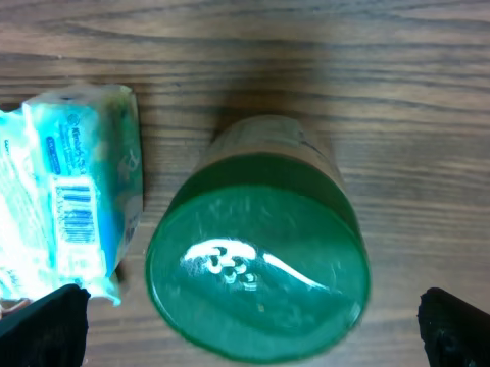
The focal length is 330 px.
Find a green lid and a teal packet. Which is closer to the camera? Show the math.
Green lid: pixel (258, 269), depth ≈ 9.3 cm
Teal packet: pixel (63, 190), depth ≈ 12.4 cm
Comparison: 9.3 < 12.4
Answer: green lid
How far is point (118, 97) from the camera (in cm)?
14.3
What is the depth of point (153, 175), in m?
0.176
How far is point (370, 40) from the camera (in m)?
0.143
